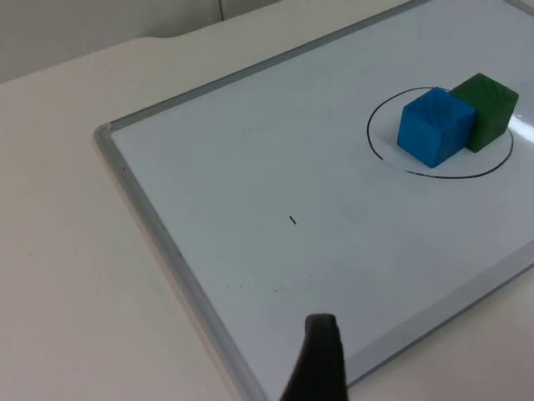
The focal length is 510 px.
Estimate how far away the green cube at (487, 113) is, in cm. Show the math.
Physical size ~ 6.7 cm
Opposite edges: (464, 82), (502, 134)
Size in the image = sqrt((502 - 464)**2 + (134 - 82)**2) = 64 px
Distance from the camera = focal length * physical size / size in the image = 510 * 6.7 / 64 = 53.4 cm
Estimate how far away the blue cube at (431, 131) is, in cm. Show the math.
Physical size ~ 6.8 cm
Opposite edges: (416, 158), (452, 96)
Size in the image = sqrt((452 - 416)**2 + (158 - 96)**2) = 72 px
Distance from the camera = focal length * physical size / size in the image = 510 * 6.8 / 72 = 48.2 cm
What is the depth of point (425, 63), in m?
0.636
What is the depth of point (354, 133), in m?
0.561
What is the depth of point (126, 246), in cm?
48.1
